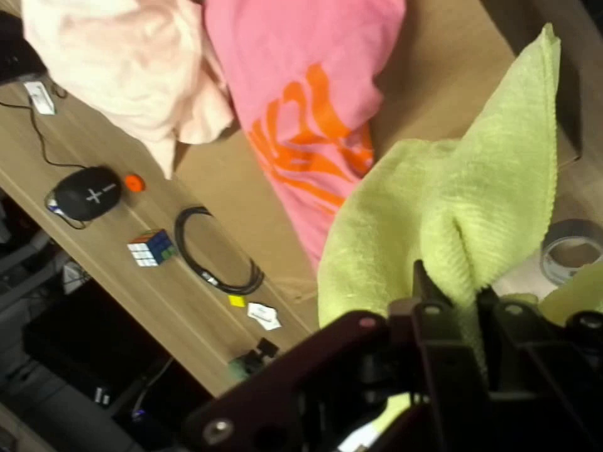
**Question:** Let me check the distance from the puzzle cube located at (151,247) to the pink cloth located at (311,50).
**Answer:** roughly 76.9 centimeters

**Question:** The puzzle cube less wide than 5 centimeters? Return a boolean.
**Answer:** false

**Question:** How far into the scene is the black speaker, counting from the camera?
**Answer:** roughly 90.2 centimeters

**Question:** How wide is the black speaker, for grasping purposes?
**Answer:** roughly 9.8 centimeters

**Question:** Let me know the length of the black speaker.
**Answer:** roughly 14.0 centimeters

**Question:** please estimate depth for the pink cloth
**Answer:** roughly 34.5 centimeters

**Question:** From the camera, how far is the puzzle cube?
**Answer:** roughly 97.3 centimeters

